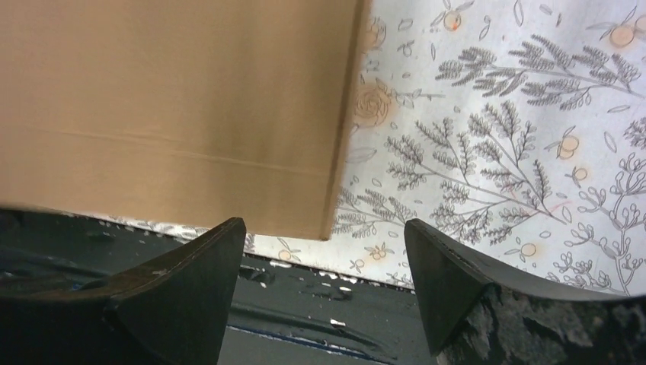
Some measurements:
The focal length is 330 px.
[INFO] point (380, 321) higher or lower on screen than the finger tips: lower
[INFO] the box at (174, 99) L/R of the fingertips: left
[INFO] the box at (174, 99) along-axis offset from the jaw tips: 7 centimetres
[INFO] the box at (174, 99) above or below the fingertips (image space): above
